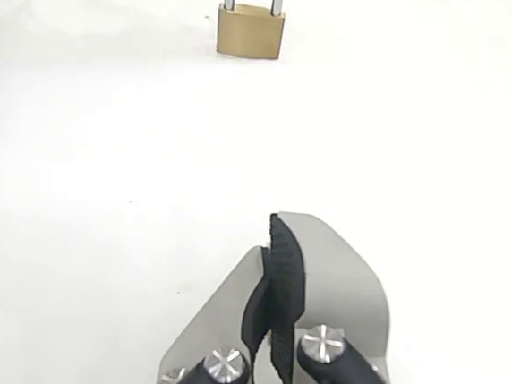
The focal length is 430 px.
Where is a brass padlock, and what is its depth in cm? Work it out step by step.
Location: (245, 29)
Edge pixels: (220, 6), (281, 10)
Span in the image = √((281 − 220)² + (10 − 6)²) = 61 px
Actual span ≈ 4.1 cm
Distance from the camera = focal length × actual span / span in the image = 430 × 4.1 / 61 = 28.9 cm
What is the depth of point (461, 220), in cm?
24.7
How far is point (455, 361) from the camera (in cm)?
19.7
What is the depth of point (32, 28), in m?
0.299
